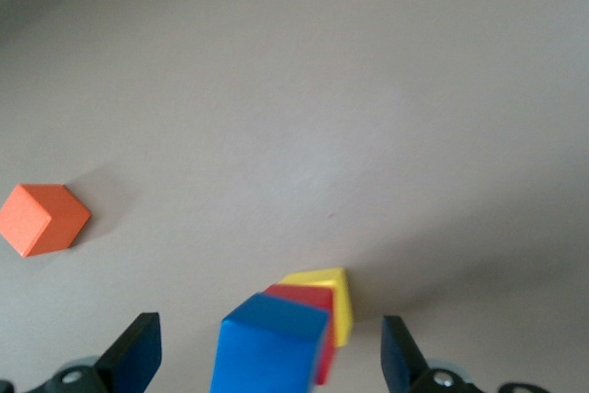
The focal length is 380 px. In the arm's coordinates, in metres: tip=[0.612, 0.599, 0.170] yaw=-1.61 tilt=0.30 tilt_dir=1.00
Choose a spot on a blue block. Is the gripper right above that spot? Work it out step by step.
Blue block: pixel (266, 366)
Where the gripper would land: (279, 320)
Offset right in the picture ≈ -0.003 m
Offset up in the picture ≈ -0.017 m
Picture right, in the arm's axes = (cos(yaw), sin(yaw)) = (cos(-1.61), sin(-1.61)) = (-0.039, -0.999)
Picture up, in the arm's axes = (-sin(yaw), cos(yaw)) = (0.999, -0.039)
Move = offset right × picture right + offset up × picture up = -0.003 × (-0.039, -0.999) + (-0.017) × (0.999, -0.039) = (-0.017, 0.004) m
Target = tip + move = (0.612, 0.599) + (-0.017, 0.004) = (0.595, 0.603) m
Distance to move = √((-0.017)² + 0.004²) = 0.017 m
Lined up (within 0.02 m)? 0.017 < 0.02, so yes
